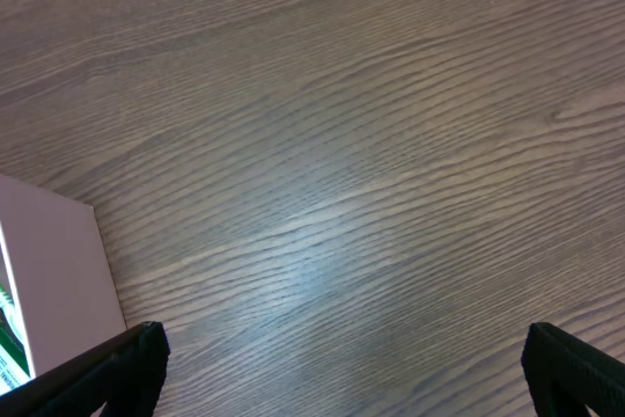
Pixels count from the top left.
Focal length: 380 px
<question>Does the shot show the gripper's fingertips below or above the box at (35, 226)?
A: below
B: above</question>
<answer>A</answer>
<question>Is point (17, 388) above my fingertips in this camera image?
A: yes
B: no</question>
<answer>B</answer>
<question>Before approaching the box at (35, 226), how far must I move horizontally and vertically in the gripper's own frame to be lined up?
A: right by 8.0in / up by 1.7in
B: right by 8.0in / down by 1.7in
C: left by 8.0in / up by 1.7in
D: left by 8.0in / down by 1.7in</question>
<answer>D</answer>
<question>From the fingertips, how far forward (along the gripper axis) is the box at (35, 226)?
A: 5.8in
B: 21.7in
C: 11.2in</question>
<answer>A</answer>
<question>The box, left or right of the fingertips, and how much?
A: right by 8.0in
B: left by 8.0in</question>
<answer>B</answer>
